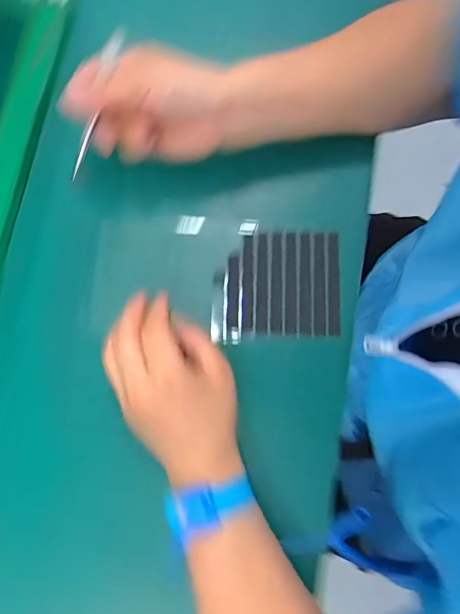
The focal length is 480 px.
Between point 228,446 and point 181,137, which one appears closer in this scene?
point 228,446

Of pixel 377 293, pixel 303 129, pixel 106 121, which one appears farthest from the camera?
pixel 377 293

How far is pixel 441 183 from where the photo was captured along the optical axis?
67.2 cm

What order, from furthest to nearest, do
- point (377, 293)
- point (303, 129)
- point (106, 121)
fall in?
point (377, 293) > point (303, 129) > point (106, 121)

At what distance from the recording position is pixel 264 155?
15.41 inches

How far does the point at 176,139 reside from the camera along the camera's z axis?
1.203 ft

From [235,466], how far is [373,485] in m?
0.192

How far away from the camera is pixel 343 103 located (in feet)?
1.242

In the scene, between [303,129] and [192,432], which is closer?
[192,432]

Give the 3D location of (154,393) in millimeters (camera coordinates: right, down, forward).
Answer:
(-49, 57, 313)

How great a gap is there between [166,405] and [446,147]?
0.532 m

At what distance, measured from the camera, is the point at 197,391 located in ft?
1.054

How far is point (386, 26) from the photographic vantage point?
36.4 centimetres

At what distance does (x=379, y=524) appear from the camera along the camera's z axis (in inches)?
17.20

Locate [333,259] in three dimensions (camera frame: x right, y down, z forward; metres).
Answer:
(0.086, -0.039, 0.398)

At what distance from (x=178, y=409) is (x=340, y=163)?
246 millimetres

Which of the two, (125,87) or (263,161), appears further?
(263,161)

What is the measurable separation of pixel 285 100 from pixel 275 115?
0.042 ft

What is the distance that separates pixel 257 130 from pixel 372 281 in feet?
0.675

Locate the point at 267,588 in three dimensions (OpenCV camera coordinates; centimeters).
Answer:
(2.6, 19.2, 32.7)

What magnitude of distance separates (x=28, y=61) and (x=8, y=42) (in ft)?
0.086

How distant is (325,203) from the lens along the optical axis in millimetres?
426

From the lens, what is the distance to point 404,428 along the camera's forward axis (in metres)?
0.314
